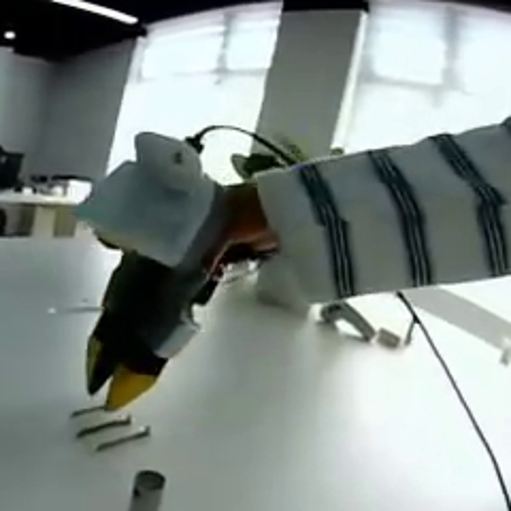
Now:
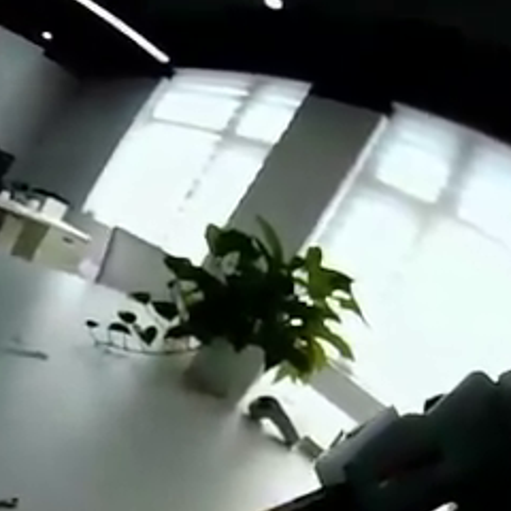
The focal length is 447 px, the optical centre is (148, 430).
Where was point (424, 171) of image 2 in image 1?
[420, 54]
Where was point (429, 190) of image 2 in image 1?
[431, 72]
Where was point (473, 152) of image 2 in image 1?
[459, 23]
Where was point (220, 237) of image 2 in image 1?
[246, 163]
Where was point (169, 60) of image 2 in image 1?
[137, 20]
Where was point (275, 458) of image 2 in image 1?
[359, 352]
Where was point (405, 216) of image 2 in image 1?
[417, 101]
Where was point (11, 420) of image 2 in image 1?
hidden
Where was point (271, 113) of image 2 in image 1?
[255, 39]
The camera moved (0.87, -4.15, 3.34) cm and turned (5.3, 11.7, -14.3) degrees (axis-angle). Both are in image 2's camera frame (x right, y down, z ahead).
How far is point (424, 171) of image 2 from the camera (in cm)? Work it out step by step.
Match in image 1: (420, 54)
Lens distortion: too large to triangulate
Depth ≈ 198.5 cm
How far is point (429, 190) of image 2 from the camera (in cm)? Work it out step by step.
Match in image 1: (431, 72)
Lens distortion: too large to triangulate
Depth ≈ 198.3 cm
